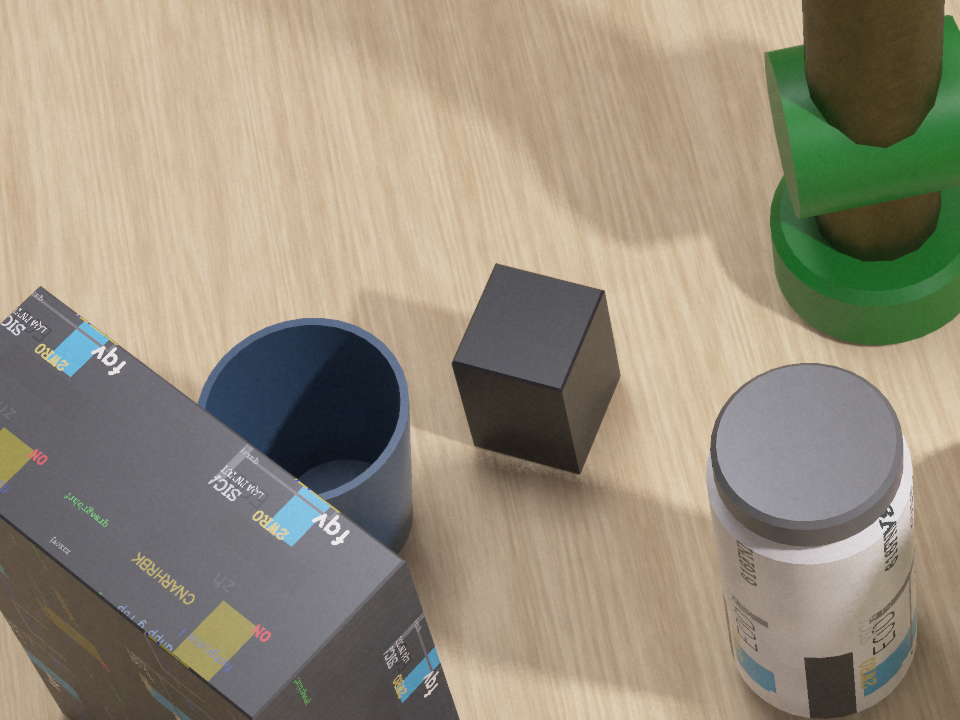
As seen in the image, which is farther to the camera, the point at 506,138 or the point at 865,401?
the point at 506,138

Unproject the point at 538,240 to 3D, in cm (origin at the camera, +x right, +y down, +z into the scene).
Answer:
(2.3, -4.6, 116.2)

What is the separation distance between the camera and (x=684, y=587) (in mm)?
1076

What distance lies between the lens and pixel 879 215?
1.070m

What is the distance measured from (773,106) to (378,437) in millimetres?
186

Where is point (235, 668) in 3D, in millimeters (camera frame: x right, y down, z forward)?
(-69, 87, 850)

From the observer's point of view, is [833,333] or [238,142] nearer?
[833,333]

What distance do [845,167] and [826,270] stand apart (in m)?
0.072

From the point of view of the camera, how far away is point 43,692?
1.090m

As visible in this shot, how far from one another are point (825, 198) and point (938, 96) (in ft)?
0.172

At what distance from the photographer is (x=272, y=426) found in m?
1.091

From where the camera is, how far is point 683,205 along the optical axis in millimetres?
1162

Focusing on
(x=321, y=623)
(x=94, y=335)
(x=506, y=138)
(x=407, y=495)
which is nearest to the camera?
(x=321, y=623)

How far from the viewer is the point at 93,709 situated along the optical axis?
1027 mm

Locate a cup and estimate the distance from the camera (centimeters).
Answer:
(325,416), 109.9 centimeters

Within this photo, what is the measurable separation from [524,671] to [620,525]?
66mm

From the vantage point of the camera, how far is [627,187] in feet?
3.838

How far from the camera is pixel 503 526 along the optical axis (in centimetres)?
109.9
